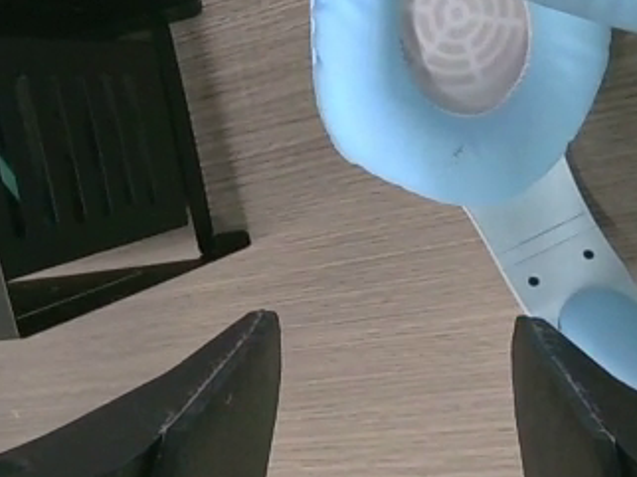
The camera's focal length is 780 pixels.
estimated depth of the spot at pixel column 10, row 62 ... 25.0 centimetres.
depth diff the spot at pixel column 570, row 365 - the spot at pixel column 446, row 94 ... -13.3 centimetres.
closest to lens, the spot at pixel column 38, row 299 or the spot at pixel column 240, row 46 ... The spot at pixel column 38, row 299.
